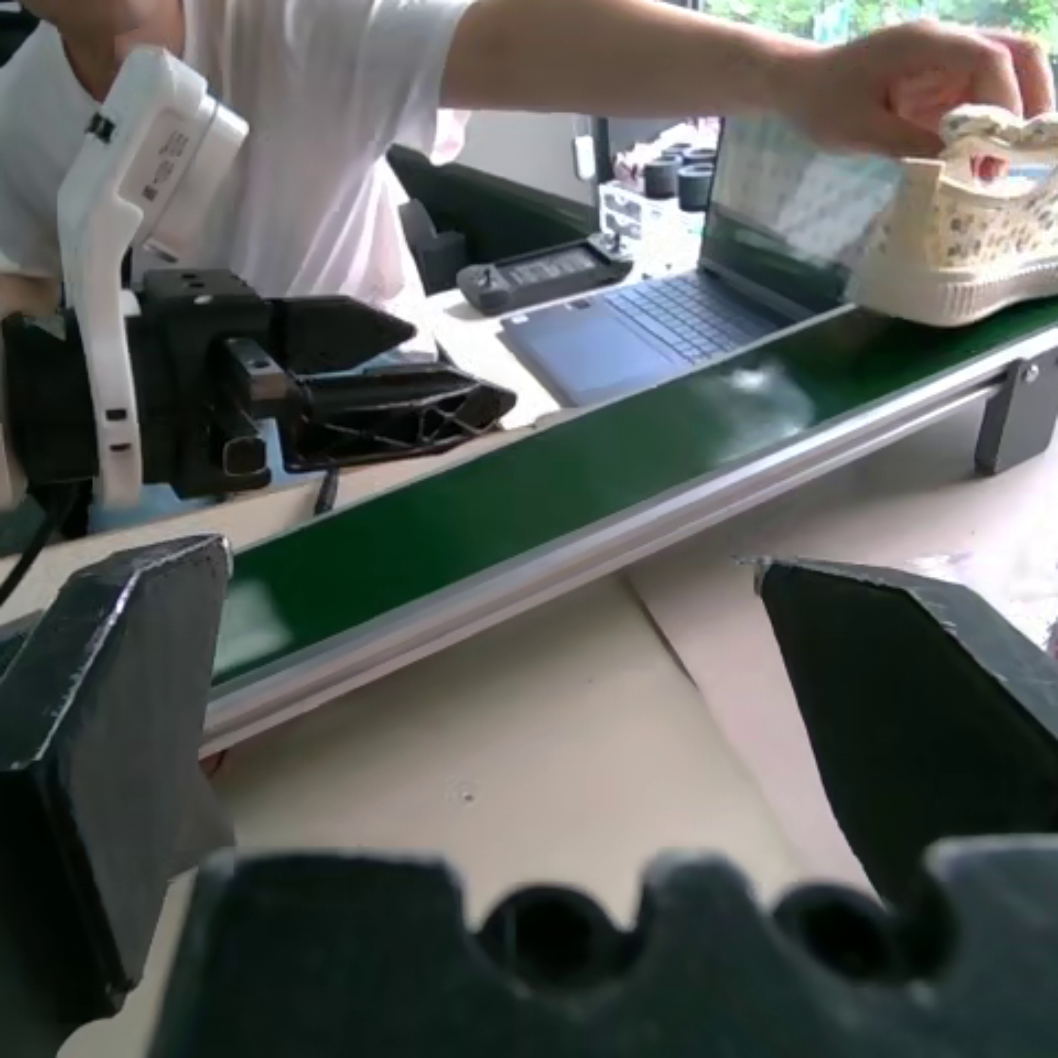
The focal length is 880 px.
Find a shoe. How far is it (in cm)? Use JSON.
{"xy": [962, 247], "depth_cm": 40.4}
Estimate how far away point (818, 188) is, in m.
0.612
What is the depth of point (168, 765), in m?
0.082
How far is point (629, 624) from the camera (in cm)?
40.4
